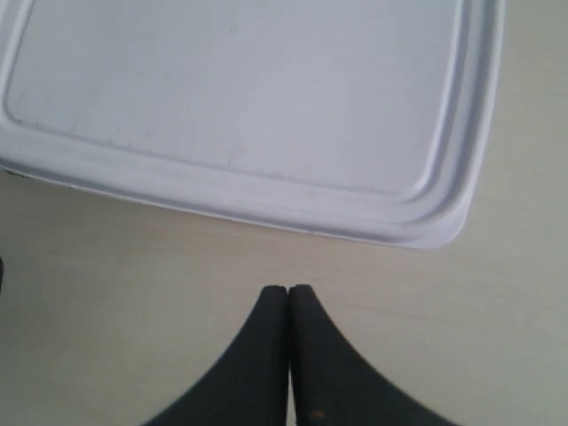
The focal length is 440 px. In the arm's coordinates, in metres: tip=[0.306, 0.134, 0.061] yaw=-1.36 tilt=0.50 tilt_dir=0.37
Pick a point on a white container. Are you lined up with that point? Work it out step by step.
White container: at (330, 117)
Spot straight below the gripper: (298, 290)
Gap right in the picture ≈ 0.012 m
Gap up in the picture ≈ 0.066 m
Picture right, in the arm's axes = (cos(yaw), sin(yaw)) = (cos(-1.36), sin(-1.36)) = (0.209, -0.978)
Picture up, in the arm's axes = (-sin(yaw), cos(yaw)) = (0.978, 0.209)
Move = gap right * picture right + gap up * picture up = 0.012 * (0.209, -0.978) + 0.066 * (0.978, 0.209) = (0.067, 0.002) m
Goal = tip + move = (0.306, 0.134) + (0.067, 0.002) = (0.373, 0.136) m
Distance to move = sqrt(0.067^2 + 0.002^2) = 0.067 m
Lined up (within 0.02 m)? 0.067 >= 0.02, so no
